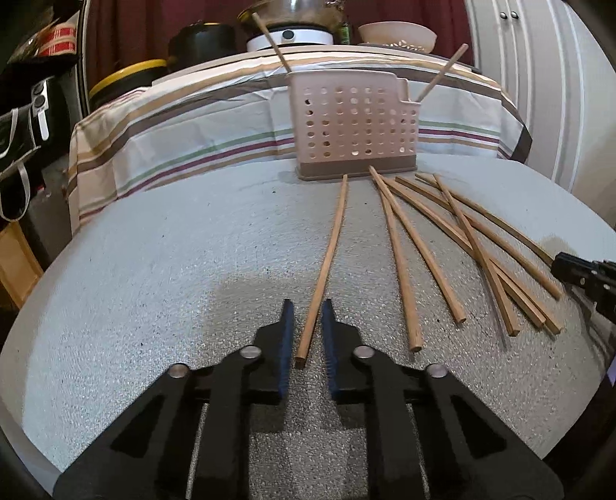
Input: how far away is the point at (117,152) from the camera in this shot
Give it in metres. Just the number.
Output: 0.407
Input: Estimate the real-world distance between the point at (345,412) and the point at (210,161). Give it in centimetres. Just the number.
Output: 51.6
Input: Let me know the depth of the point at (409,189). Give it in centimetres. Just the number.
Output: 25.9
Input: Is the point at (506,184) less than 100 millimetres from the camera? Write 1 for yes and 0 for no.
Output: 0
